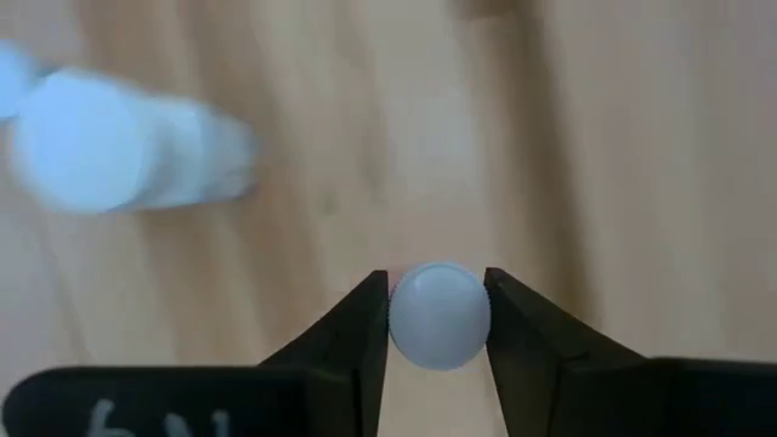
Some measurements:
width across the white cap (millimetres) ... 24
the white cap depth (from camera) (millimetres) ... 92
